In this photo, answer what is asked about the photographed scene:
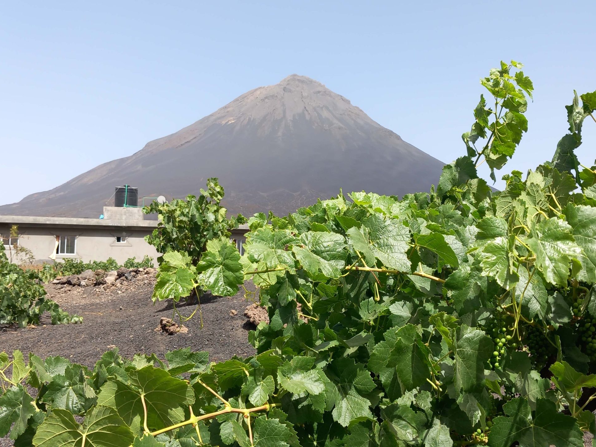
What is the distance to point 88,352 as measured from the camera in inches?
225

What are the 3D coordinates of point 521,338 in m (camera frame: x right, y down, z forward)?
(0.58, 0.30, 1.20)

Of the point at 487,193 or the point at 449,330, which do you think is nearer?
the point at 449,330

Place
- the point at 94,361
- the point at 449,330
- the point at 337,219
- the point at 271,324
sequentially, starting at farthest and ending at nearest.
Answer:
the point at 94,361, the point at 271,324, the point at 337,219, the point at 449,330

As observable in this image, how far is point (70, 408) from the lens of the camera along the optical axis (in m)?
1.33

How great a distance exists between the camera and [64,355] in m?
5.54

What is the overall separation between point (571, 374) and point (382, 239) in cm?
49

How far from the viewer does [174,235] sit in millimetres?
9309

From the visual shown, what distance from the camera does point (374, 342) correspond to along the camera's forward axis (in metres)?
1.21

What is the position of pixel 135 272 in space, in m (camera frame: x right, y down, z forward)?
(-4.18, 1.28, 12.73)

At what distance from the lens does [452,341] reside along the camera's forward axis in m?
0.97

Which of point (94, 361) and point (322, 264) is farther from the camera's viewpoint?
point (94, 361)

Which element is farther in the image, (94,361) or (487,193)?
(94,361)

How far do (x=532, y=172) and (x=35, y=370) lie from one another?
1470 millimetres

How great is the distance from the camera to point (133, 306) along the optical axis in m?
9.63

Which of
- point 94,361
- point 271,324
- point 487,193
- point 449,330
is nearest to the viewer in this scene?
point 449,330

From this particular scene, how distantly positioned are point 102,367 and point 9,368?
4.11 metres

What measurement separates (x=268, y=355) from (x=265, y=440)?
0.20m

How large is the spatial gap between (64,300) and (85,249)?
11266mm

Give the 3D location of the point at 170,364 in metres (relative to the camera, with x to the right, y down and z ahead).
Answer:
(-0.37, 0.41, 1.41)

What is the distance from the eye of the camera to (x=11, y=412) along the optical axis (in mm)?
1302

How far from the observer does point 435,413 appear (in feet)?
3.91

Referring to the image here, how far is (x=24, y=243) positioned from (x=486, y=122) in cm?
2219
